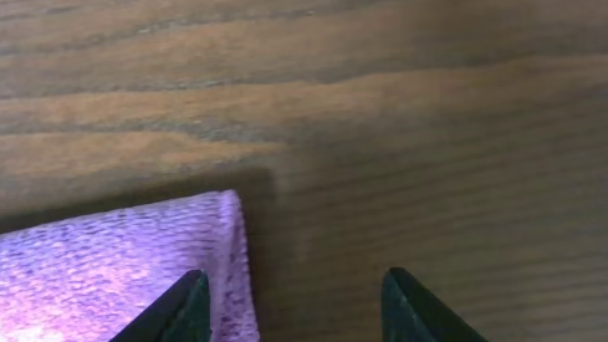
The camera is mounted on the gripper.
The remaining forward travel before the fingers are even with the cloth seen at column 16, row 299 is 1.8cm.
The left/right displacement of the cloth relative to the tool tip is 8.2cm to the left.
